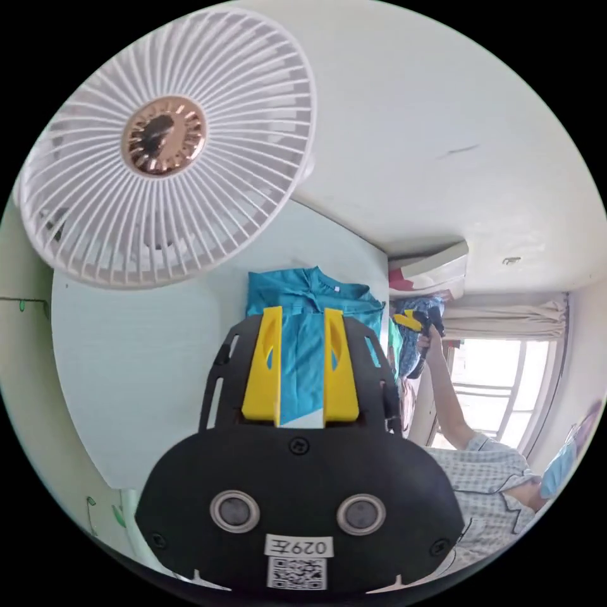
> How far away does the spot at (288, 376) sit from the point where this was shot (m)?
0.369 meters
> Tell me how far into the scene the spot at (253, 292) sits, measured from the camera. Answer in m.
0.316 meters
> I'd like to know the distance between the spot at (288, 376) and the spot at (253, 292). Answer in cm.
19.3 centimeters
